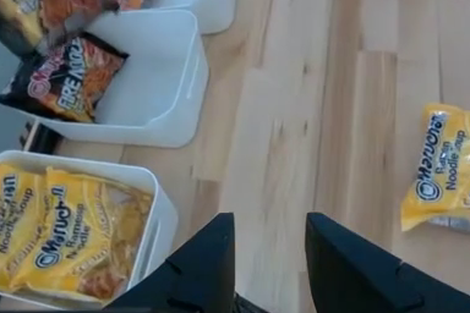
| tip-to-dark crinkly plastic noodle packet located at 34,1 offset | 17.4 cm to the left, 7.0 cm up, 25.3 cm forward |
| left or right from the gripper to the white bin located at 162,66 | Left |
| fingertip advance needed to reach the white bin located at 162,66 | 42.9 cm |
